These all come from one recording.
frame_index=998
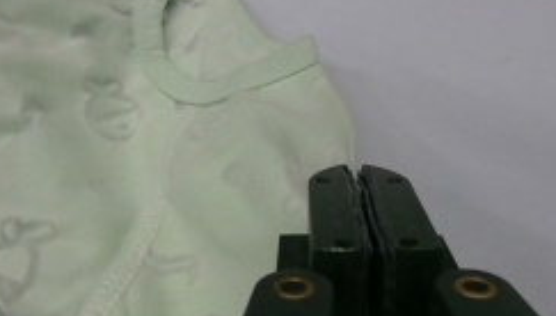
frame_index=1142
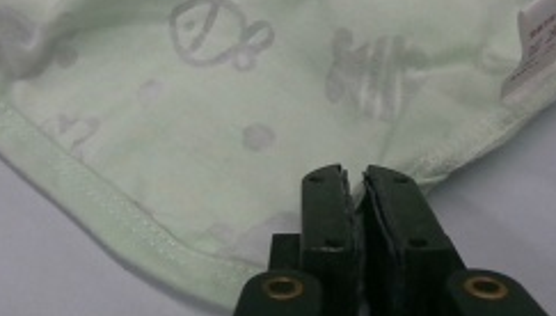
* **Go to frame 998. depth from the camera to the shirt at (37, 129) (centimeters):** 17
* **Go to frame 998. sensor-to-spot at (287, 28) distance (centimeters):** 21
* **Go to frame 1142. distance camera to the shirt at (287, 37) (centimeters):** 13
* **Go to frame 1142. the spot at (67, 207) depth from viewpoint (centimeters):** 12
